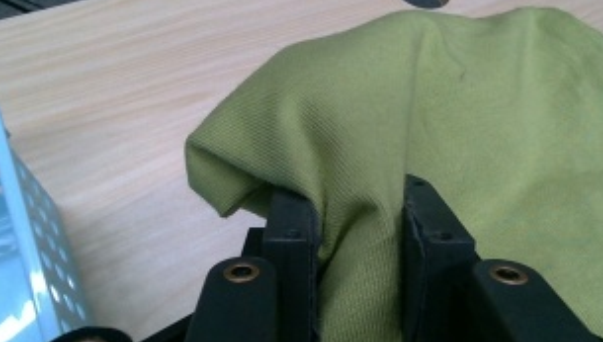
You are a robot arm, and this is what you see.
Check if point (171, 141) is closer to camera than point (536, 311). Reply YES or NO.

NO.

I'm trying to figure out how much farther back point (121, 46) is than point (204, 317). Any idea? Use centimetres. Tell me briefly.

With point (204, 317) set to zero depth, point (121, 46) sits at 24cm.

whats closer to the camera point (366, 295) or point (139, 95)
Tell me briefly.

From the camera's viewpoint, the closer of point (366, 295) and point (139, 95) is point (366, 295).

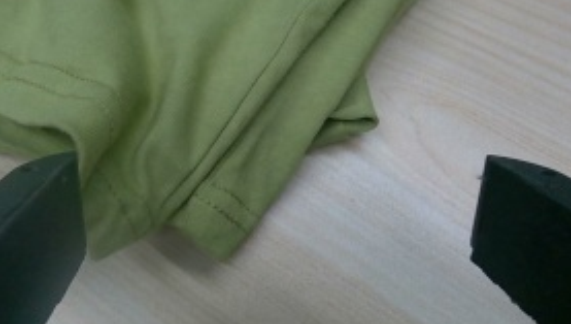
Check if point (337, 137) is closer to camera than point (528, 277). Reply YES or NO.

NO.

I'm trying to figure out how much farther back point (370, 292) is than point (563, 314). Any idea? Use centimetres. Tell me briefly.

With point (563, 314) set to zero depth, point (370, 292) sits at 7cm.

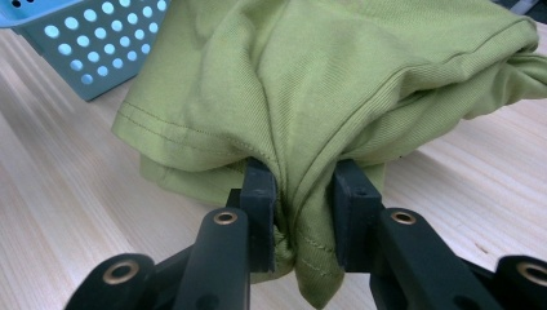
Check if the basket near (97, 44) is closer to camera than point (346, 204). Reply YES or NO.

NO.

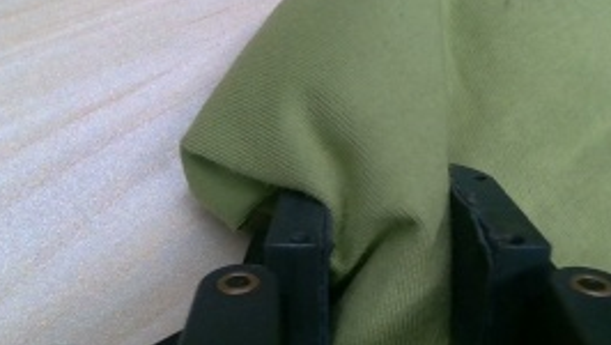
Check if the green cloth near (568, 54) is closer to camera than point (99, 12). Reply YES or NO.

NO.

